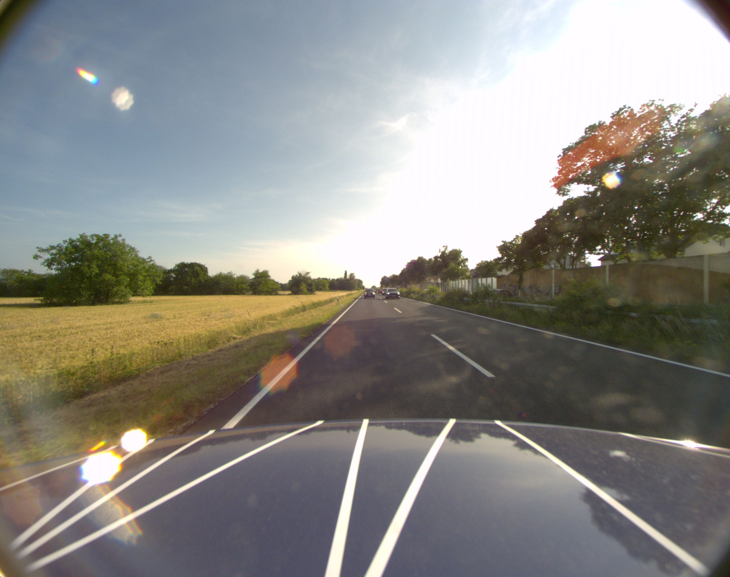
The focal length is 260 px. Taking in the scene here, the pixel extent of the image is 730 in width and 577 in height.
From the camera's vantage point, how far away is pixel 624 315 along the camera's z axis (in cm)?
711

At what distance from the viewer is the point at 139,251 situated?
3953cm

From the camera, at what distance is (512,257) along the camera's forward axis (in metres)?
38.1

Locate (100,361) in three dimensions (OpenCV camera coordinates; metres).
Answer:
(-7.71, 2.01, 7.42)

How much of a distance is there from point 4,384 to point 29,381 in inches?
16.0

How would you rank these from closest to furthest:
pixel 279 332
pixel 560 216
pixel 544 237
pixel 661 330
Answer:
1. pixel 661 330
2. pixel 279 332
3. pixel 560 216
4. pixel 544 237

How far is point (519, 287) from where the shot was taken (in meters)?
32.6

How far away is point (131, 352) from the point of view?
8191 mm

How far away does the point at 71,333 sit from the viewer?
40.3ft

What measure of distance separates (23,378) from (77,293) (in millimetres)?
39474

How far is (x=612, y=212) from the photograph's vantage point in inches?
943

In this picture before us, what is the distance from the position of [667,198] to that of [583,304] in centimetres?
1853

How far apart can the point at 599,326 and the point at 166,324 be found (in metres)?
20.4

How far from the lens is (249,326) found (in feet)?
49.6

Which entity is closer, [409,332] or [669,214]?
[409,332]

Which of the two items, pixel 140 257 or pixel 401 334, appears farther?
pixel 140 257

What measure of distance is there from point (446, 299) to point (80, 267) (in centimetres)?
4352

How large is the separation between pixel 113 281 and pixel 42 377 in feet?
127

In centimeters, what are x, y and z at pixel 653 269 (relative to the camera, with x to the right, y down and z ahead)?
(1950, -151, 1741)

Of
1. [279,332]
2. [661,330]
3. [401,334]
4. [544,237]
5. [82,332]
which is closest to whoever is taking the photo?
[661,330]

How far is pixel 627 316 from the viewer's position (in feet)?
23.1

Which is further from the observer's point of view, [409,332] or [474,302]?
[474,302]

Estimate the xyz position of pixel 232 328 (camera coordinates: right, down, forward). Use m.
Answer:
(-6.81, 1.90, 13.03)
